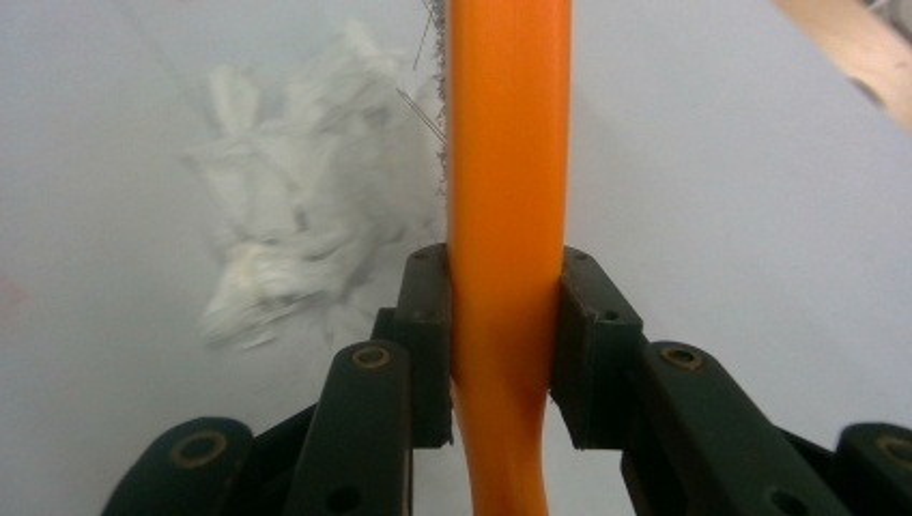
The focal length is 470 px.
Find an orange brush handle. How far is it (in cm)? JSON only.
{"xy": [508, 35], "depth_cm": 8.0}
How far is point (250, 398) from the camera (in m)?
0.161
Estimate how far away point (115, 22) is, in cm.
19.7
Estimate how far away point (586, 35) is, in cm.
23.9
